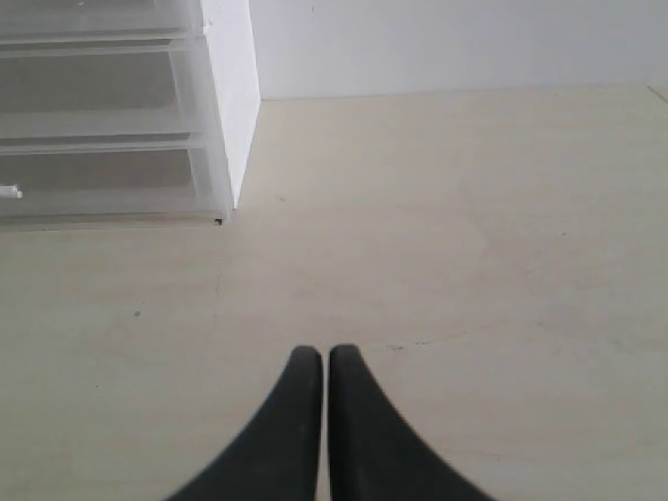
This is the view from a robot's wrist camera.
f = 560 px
Operator: What's the camera's distance to the drawer @ (89,184)?
(1) 4028mm
(2) 466mm
(3) 956mm
(4) 1963mm
Robot: 2
Operator: distance camera the spot at pixel (475,265)
(1) 116mm
(2) 791mm
(3) 417mm
(4) 220mm
Robot: 3
Operator: The spot at pixel (254,337) or the spot at pixel (38,468): which one is nearer the camera?
(1) the spot at pixel (38,468)
(2) the spot at pixel (254,337)
Robot: 1
